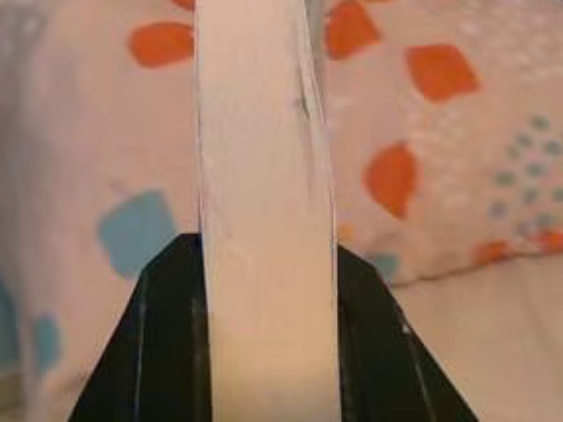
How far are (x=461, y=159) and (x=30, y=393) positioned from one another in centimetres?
34.3

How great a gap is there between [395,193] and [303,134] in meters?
0.49

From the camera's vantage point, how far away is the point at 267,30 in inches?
3.50

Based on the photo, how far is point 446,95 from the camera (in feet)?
2.00

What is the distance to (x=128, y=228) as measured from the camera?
493 millimetres

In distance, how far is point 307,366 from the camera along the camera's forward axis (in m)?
0.08

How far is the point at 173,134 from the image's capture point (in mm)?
519

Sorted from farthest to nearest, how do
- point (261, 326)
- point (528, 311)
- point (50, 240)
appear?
point (528, 311) > point (50, 240) > point (261, 326)

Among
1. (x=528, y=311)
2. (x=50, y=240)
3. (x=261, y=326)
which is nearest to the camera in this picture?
(x=261, y=326)

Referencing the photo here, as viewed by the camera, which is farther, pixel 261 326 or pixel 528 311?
pixel 528 311

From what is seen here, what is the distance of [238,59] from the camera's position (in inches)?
3.44

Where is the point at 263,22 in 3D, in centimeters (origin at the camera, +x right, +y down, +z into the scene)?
(-0.2, -2.1, 8.9)

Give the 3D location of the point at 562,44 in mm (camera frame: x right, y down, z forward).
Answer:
(236, -143, 705)

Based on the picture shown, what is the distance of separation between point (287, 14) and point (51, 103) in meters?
0.46

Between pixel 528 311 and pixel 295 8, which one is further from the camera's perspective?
pixel 528 311

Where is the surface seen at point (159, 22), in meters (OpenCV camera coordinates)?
(-0.087, -0.135, 0.556)

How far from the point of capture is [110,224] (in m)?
0.49

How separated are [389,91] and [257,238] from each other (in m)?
0.52

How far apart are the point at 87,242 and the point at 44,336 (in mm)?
64

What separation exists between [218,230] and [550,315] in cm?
57.4

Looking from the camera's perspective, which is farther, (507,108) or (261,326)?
(507,108)

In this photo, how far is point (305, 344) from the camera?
0.08m

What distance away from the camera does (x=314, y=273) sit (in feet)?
0.26
